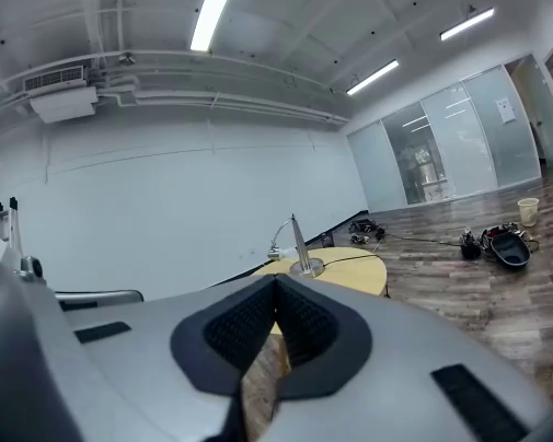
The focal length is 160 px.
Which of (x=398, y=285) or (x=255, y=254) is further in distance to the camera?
(x=255, y=254)

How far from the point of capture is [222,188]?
8.404 feet

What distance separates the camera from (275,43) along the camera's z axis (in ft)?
6.45

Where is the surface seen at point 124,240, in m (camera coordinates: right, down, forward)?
(-2.040, 0.334, 1.778)

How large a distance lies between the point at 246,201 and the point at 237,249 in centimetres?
81.5

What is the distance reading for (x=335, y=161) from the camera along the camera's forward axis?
13.583 ft

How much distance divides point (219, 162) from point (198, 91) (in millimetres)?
1157

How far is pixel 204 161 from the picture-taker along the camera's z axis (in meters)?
2.41

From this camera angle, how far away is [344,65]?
2.54 meters

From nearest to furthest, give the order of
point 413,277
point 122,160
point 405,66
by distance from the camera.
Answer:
point 413,277
point 122,160
point 405,66

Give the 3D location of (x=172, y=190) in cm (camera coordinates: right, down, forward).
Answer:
(-152.9, -40.4, 215.4)

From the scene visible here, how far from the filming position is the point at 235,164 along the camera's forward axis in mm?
2695

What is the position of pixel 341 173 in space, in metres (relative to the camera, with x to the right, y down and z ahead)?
(1.772, -1.262, 4.202)

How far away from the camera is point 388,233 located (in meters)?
2.57

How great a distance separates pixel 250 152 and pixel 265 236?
61.78 inches

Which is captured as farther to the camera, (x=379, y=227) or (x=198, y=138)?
(x=379, y=227)

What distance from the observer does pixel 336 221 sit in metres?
3.92

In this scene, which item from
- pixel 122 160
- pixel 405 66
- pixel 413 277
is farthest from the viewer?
pixel 405 66

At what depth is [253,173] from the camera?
9.395 feet

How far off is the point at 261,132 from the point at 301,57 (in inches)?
74.70

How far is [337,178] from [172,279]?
4.16 metres

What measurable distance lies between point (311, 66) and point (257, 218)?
3562 mm

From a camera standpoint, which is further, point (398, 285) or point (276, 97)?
point (276, 97)
